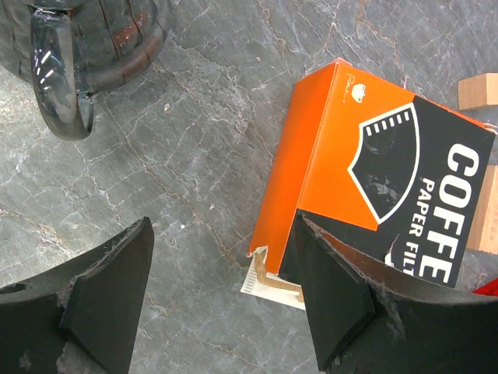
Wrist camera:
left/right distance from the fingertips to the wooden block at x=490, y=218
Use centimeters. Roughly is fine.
23 to the right
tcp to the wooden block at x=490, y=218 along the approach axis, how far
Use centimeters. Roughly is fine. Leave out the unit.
8
